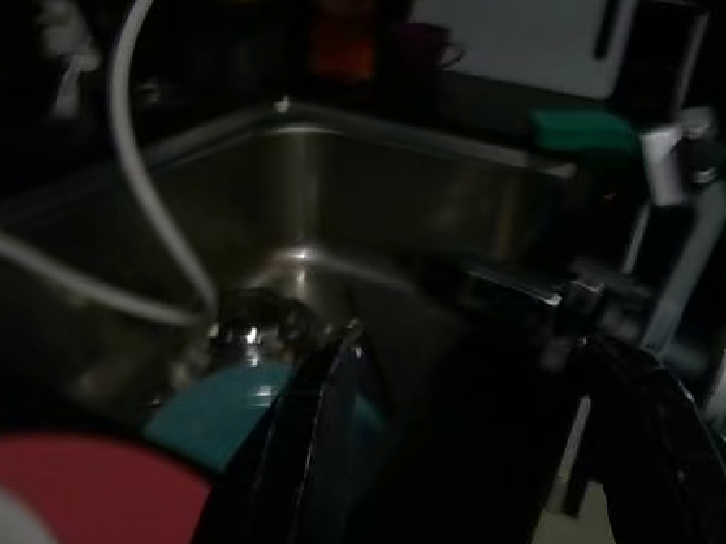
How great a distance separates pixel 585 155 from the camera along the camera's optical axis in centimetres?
67.7

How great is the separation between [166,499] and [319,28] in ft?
2.26

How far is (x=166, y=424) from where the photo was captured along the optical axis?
0.57 m

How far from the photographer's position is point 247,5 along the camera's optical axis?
2.496ft

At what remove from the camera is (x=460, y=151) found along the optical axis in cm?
73.7

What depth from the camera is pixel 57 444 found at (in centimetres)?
29.0

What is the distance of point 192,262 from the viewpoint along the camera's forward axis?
0.50 m

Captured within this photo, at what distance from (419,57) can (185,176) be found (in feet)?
1.23

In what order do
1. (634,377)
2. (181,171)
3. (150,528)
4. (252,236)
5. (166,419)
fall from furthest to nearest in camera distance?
(252,236) > (181,171) > (166,419) > (150,528) > (634,377)

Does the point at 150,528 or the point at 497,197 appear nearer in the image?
the point at 150,528

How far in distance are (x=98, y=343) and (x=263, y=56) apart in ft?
1.33

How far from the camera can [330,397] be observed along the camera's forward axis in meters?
0.09

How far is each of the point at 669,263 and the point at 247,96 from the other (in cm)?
64.1

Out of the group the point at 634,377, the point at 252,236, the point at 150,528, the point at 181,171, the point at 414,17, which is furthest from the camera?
the point at 414,17

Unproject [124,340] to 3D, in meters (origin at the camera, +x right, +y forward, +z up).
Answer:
(-0.221, 0.640, -0.063)

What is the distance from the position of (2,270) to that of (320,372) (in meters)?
0.50

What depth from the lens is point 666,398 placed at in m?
0.08

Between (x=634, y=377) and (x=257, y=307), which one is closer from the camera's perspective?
(x=634, y=377)

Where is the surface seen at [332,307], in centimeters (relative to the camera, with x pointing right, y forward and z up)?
(-3.6, 80.9, -4.3)

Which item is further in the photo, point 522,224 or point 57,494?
point 522,224

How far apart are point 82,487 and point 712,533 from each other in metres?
0.26

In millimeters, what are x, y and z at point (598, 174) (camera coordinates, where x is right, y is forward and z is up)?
(232, 626, 96)

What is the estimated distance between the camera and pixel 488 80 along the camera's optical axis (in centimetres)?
92.7
